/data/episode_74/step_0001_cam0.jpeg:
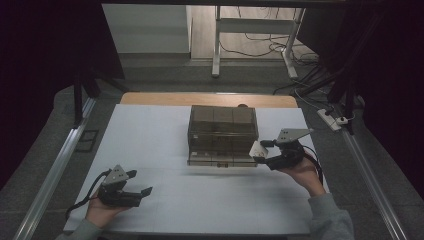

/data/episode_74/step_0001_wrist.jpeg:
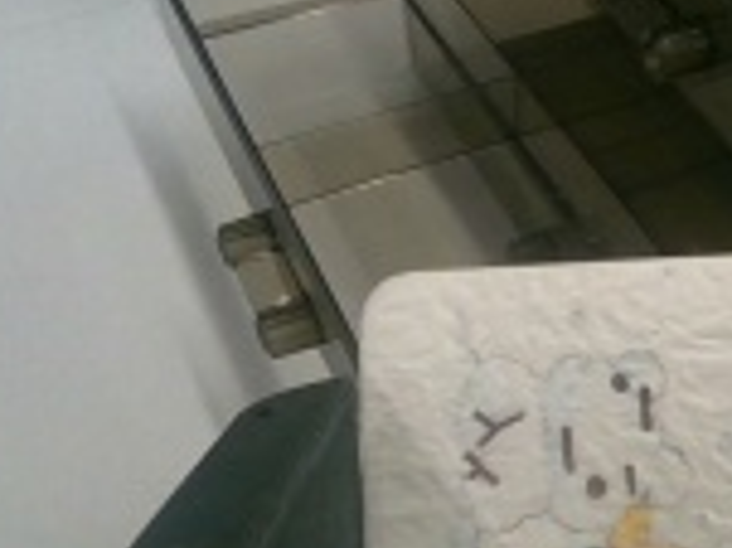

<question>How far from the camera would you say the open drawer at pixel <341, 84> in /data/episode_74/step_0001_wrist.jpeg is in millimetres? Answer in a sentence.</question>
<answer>The camera is separated from the open drawer at pixel <341, 84> in /data/episode_74/step_0001_wrist.jpeg by 309 mm.</answer>
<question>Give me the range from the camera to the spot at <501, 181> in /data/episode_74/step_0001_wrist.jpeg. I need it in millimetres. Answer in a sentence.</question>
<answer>The photo places the spot at <501, 181> in /data/episode_74/step_0001_wrist.jpeg at a depth of 266 mm.</answer>
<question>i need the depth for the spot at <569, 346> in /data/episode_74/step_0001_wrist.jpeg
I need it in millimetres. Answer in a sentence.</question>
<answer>The scene depth at the spot at <569, 346> in /data/episode_74/step_0001_wrist.jpeg is 89 mm.</answer>
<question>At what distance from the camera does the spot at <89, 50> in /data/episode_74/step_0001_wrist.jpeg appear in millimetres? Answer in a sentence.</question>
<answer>The scene depth at the spot at <89, 50> in /data/episode_74/step_0001_wrist.jpeg is 367 mm.</answer>
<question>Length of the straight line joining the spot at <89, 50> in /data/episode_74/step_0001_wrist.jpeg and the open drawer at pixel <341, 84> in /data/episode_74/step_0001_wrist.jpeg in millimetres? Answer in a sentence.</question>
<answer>The straight-line distance between the spot at <89, 50> in /data/episode_74/step_0001_wrist.jpeg and the open drawer at pixel <341, 84> in /data/episode_74/step_0001_wrist.jpeg is 100 mm.</answer>
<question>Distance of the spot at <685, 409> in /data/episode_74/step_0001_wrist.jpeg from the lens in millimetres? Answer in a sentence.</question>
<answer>The spot at <685, 409> in /data/episode_74/step_0001_wrist.jpeg is at a depth of 86 mm.</answer>
